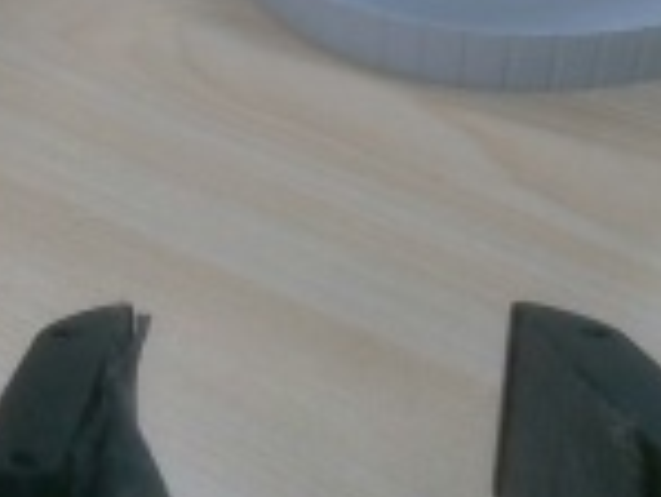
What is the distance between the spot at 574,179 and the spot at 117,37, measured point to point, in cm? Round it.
13 centimeters.
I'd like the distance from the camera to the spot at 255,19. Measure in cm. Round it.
26 centimeters.
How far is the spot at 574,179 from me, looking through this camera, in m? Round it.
0.22 meters.
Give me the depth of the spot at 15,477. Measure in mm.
69 millimeters.
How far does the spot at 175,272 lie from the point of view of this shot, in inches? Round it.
8 inches.
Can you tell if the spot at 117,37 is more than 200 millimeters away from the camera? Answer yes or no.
Yes.
